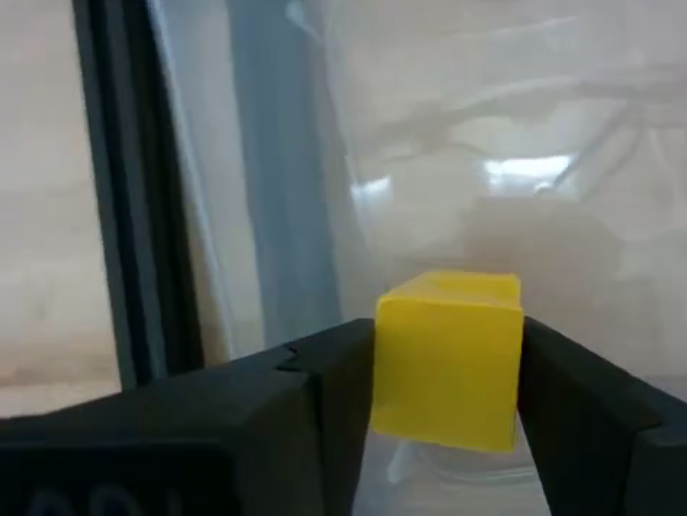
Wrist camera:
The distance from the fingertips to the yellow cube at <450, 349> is 15 mm.
